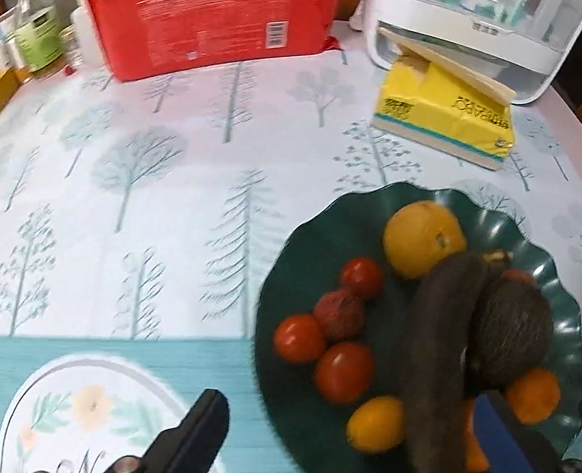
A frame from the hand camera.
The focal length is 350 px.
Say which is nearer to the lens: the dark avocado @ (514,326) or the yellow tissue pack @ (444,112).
It looks like the dark avocado is nearer.
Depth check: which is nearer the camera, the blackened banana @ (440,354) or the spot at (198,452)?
The spot at (198,452) is closest.
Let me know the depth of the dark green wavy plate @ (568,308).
Close to 0.197 meters.
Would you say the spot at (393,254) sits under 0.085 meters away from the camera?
nope
